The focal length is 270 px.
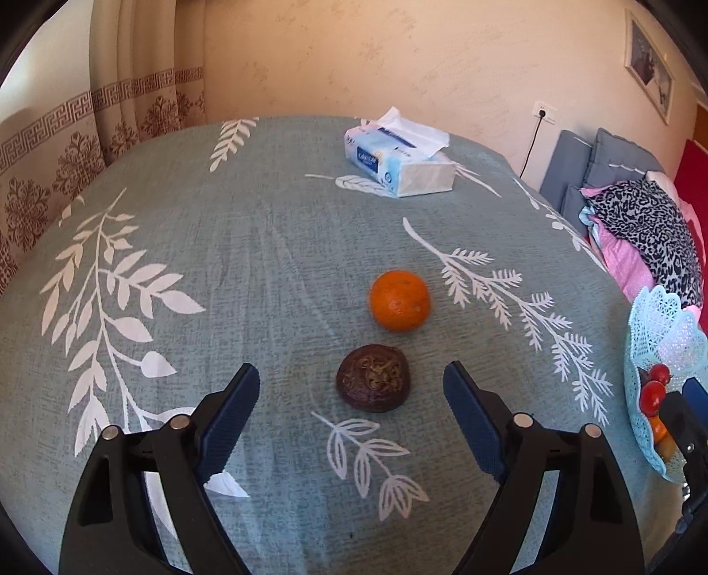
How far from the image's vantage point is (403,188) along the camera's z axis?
0.280 meters

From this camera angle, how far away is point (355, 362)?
140mm

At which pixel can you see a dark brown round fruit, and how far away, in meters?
[374, 377], 0.131 meters

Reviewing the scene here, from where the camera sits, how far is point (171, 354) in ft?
0.468

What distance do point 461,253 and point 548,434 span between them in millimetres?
198

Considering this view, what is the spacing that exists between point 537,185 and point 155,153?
170.2 cm

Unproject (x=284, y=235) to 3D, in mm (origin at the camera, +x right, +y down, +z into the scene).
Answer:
(-57, -49, 225)

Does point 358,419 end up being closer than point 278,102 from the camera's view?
Yes

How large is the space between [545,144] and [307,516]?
1.677 metres

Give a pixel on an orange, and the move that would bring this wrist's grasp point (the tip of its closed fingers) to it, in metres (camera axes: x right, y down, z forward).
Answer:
(399,301), offset (0.029, -0.029, 0.028)

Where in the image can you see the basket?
(664, 336)

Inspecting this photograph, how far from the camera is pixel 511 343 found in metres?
0.177

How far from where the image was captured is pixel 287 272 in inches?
7.85

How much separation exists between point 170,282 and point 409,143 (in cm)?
29.0

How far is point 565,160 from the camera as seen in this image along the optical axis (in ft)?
3.303

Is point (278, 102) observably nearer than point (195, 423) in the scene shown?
No

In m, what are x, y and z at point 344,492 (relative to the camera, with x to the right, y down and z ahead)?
(-0.003, 0.099, 0.108)

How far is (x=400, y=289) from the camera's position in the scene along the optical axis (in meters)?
0.161

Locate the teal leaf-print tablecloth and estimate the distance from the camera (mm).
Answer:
[221,288], 182 mm

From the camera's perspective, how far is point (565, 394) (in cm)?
14.9

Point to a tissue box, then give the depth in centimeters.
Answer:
(398, 162), 25.9 centimeters

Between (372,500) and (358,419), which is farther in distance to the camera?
(358,419)
